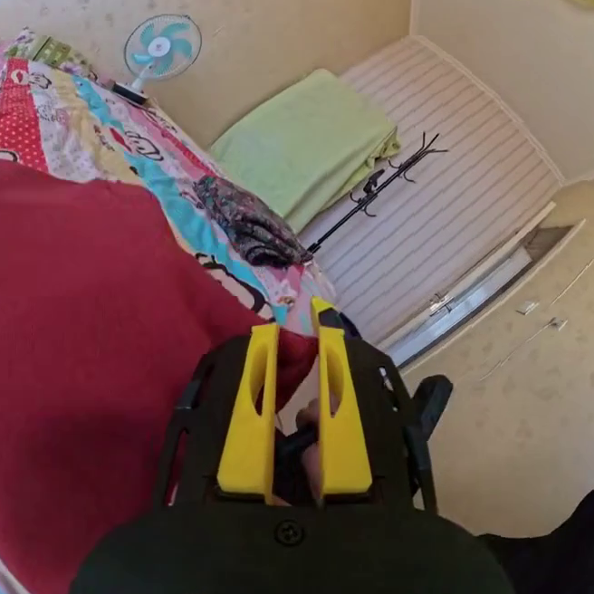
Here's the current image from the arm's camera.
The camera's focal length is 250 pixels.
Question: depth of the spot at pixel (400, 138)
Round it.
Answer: 2.3 metres

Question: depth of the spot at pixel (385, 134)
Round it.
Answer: 2.0 metres

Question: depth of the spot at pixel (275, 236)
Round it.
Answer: 0.8 metres

